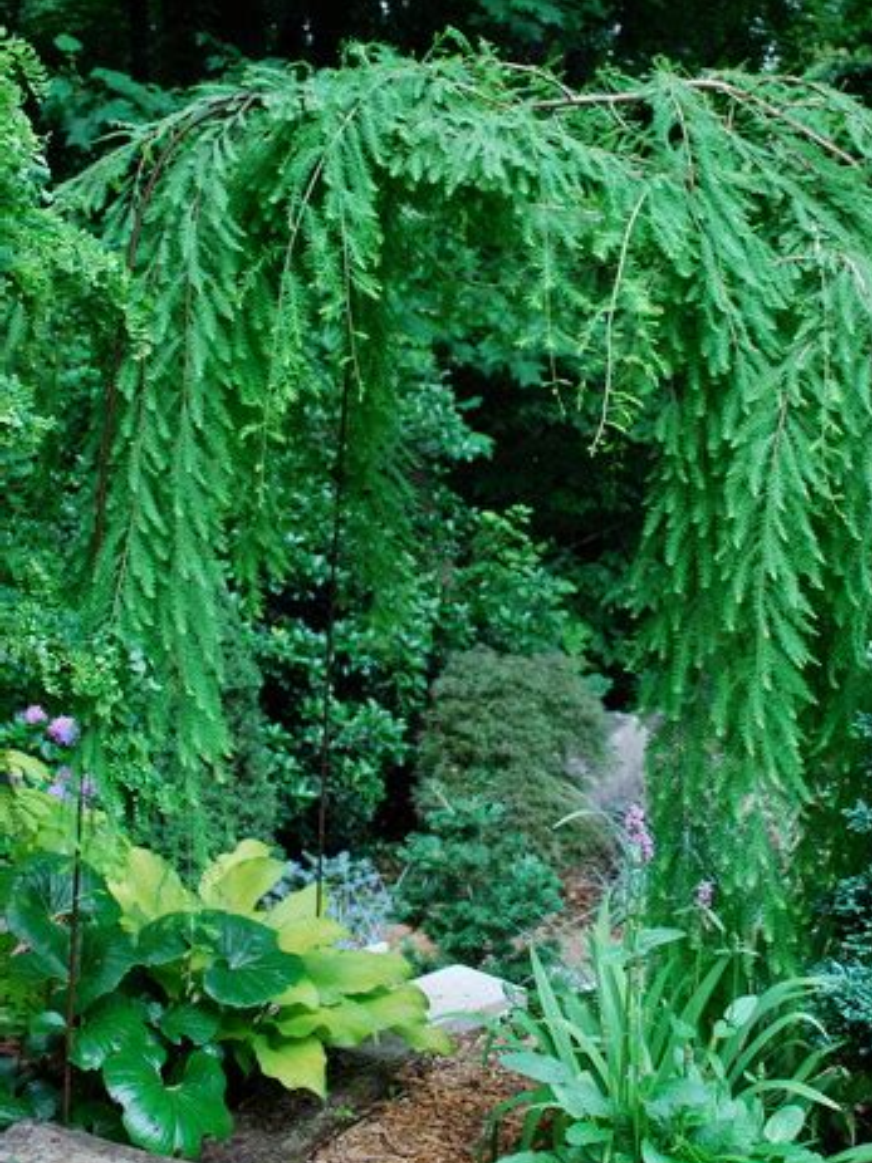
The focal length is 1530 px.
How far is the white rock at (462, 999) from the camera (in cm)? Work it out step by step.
Opposite edges: (430, 1022), (520, 988)
Real size ~ 27.7 cm
Size in pixels = sqrt((520 - 430)**2 + (1022 - 988)**2) = 96 px
Depth = focal length * real size / size in pixels = 1530 * 27.7 / 96 = 441.5 cm
